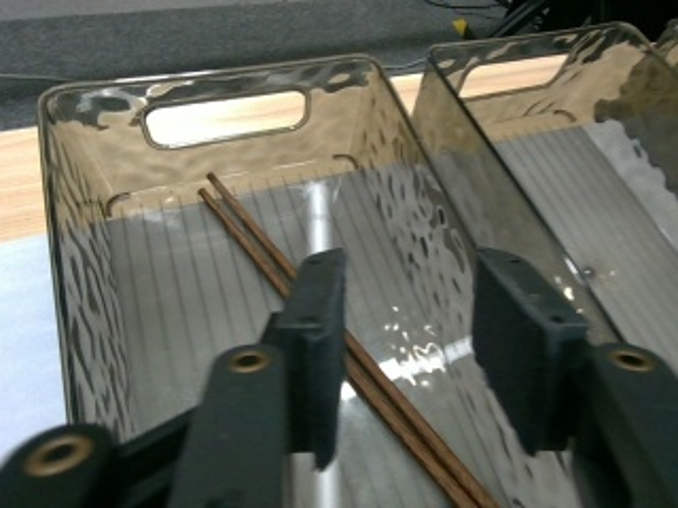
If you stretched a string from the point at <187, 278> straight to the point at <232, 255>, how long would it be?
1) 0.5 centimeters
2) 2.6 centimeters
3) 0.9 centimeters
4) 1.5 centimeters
2

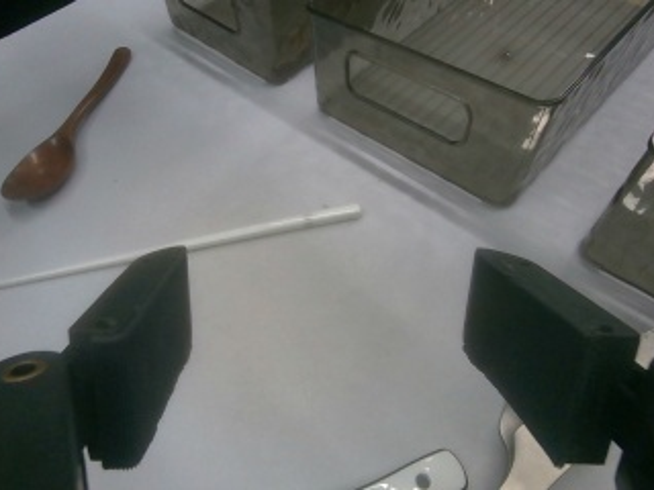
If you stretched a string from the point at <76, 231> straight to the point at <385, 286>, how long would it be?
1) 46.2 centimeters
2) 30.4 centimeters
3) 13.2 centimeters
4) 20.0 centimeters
4

